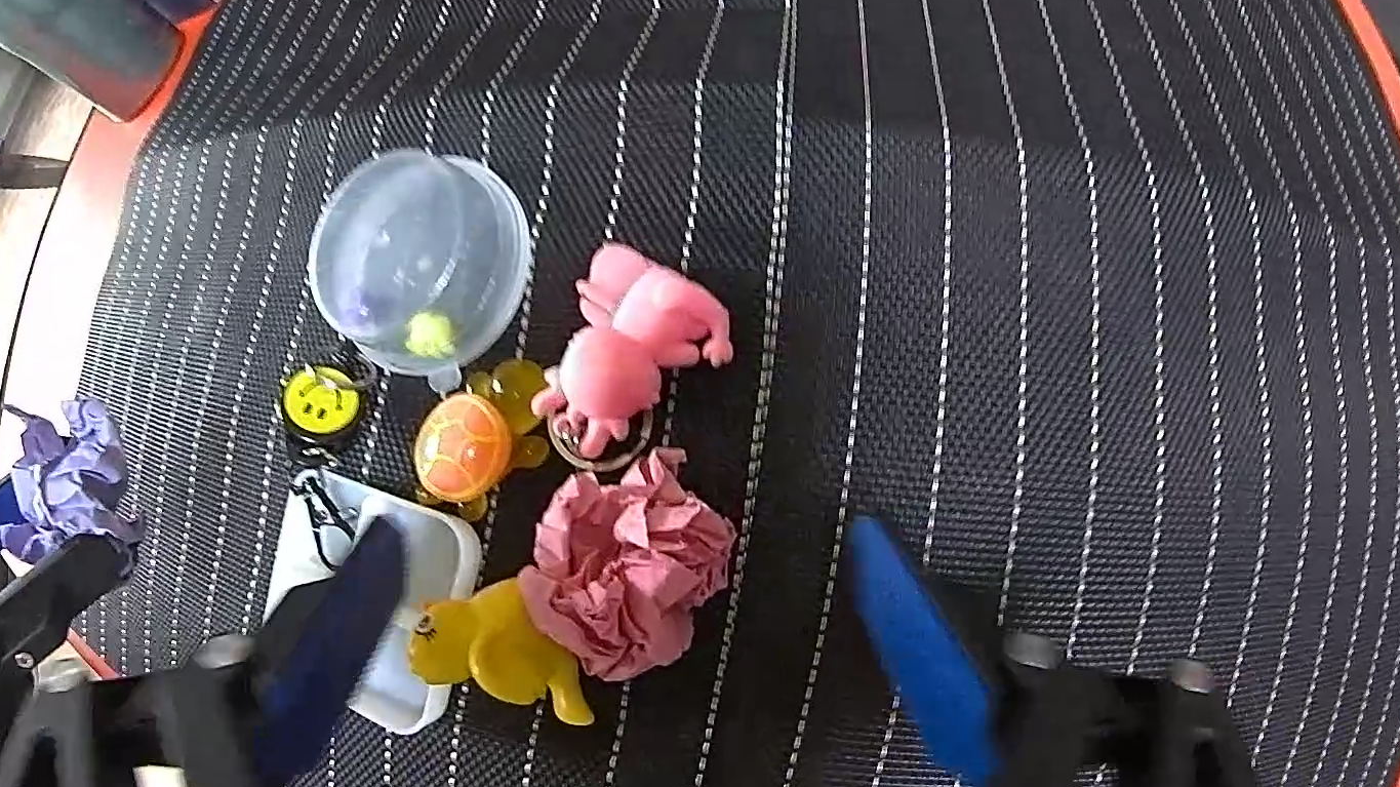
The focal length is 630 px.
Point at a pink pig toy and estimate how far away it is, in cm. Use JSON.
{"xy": [649, 318], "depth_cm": 13.2}
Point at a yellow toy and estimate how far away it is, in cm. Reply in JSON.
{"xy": [483, 638], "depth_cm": 11.4}
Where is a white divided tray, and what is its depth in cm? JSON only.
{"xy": [444, 550], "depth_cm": 13.6}
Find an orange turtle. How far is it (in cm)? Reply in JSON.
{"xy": [472, 438], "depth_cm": 14.2}
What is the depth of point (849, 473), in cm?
12.9
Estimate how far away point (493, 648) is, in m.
0.113
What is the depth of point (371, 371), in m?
0.164
